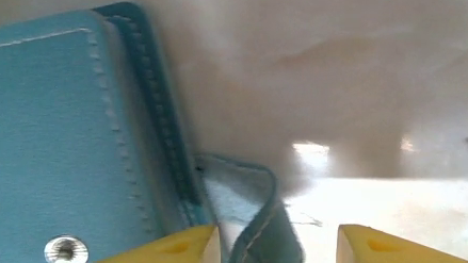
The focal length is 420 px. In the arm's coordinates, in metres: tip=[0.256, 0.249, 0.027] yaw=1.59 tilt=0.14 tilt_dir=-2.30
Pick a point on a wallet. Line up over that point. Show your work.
Wallet: at (61, 137)
Where the gripper would land: (279, 244)
Offset right in the picture ≈ -0.046 m
Offset up in the picture ≈ 0.025 m
Picture right, in the arm's axes = (cos(yaw), sin(yaw)) = (cos(1.59), sin(1.59)) = (-0.019, 1.000)
Picture up, in the arm's axes = (-sin(yaw), cos(yaw)) = (-1.000, -0.019)
Move = offset right × picture right + offset up × picture up = -0.046 × (-0.019, 1.000) + 0.025 × (-1.000, -0.019) = (-0.024, -0.046) m
Target = tip + move = (0.256, 0.249) + (-0.024, -0.046) = (0.232, 0.203) m
Length of the move = √((-0.024)² + (-0.046)²) = 0.052 m
Lined up to begin with (within 0.02 m)? 0.052 ≥ 0.02, so no
